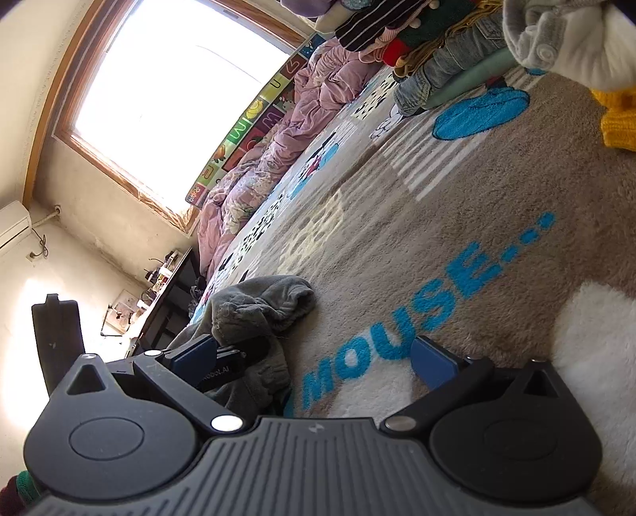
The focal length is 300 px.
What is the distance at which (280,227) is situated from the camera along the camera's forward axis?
57.6 centimetres

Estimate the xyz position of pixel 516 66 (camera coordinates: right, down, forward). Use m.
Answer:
(0.198, -0.198, 0.187)

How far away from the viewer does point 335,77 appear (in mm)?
1144

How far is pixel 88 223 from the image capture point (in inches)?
76.80

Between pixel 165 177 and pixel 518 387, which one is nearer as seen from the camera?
pixel 518 387

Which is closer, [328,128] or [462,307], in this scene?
[462,307]

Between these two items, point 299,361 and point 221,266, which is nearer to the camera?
point 299,361

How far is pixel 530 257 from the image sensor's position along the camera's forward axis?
10.5 centimetres

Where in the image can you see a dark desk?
(170, 301)

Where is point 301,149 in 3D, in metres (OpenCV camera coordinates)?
(-0.065, -0.562, 1.320)

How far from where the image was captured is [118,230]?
6.568 feet

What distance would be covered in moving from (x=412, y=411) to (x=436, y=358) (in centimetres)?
4.5

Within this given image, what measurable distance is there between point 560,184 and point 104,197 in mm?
2530

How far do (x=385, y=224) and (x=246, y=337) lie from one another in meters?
0.145

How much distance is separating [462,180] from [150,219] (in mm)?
2251

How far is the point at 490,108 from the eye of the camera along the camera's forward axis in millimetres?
191

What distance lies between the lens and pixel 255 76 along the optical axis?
4.794ft

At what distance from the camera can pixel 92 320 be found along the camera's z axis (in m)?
1.722
